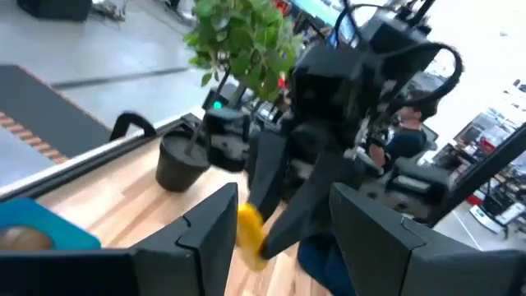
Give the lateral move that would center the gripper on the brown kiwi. Left: 30.6 centimeters
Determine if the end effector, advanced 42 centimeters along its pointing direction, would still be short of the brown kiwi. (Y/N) N
